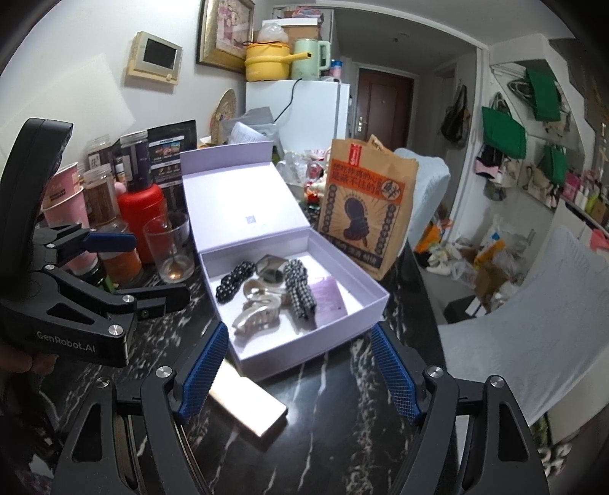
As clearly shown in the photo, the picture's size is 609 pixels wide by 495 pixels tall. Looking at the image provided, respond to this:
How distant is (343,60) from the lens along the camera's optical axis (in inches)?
102.12

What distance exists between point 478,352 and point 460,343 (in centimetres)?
7.4

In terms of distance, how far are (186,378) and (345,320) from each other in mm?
232

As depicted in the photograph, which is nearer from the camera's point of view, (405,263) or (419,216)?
(405,263)

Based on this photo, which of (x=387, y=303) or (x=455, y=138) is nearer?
(x=387, y=303)

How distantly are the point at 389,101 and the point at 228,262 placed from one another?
3923mm

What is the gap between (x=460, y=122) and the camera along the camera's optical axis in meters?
1.472

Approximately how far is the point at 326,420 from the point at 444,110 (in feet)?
9.745

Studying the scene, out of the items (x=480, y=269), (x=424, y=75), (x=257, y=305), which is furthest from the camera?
(x=424, y=75)

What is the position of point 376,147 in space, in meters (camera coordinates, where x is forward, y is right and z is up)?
(0.361, 0.134, 0.197)

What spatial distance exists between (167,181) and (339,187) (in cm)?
37.8

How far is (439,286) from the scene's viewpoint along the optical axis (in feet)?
5.069

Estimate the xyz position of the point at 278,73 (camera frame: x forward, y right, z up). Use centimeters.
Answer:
(85.3, -10.1, 88.5)

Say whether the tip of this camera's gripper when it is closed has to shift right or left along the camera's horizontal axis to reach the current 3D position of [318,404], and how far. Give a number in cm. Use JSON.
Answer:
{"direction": "right", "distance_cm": 2.1}

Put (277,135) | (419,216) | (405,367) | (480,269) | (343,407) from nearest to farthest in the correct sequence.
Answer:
(405,367), (343,407), (419,216), (277,135), (480,269)

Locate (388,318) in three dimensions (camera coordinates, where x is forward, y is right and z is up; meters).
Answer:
(0.351, 0.142, -0.095)

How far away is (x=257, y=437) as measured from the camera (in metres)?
0.178

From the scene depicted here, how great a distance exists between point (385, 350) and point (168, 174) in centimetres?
54.0

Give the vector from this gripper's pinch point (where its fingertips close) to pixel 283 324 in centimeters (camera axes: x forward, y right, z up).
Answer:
(20.2, -2.5, -5.8)

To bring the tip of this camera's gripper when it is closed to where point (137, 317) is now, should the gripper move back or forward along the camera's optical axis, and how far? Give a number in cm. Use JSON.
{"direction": "back", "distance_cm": 2.8}

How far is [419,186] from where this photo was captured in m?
0.590

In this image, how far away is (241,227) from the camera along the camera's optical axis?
0.418 meters

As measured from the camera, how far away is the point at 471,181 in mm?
1478

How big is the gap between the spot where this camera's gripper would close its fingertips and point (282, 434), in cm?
17.1

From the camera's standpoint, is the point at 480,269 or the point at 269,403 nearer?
the point at 269,403

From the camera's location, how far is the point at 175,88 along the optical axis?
0.564m

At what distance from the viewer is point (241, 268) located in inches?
15.52
